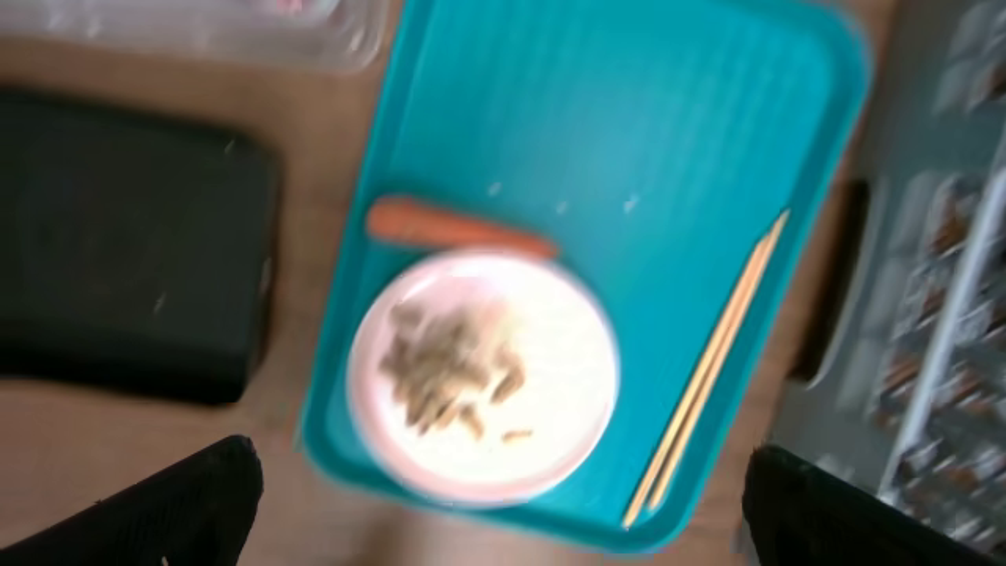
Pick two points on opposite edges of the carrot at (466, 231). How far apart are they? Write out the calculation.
Actual size ≈ 12.7 cm
Opposite edges: (369, 215), (555, 246)
Size in the image = sqrt((555 - 369)^2 + (246 - 215)^2) = 189 px
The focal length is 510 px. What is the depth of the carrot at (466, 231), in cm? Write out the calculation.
Depth = focal length * actual size / size in the image = 510 * 12.7 / 189 = 34.3 cm
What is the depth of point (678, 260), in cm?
36.3
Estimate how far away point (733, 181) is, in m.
0.354
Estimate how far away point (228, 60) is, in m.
0.329
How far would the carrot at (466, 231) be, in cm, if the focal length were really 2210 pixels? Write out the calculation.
Depth = focal length * actual size / size in the image = 2210 * 12.7 / 189 = 148.5 cm
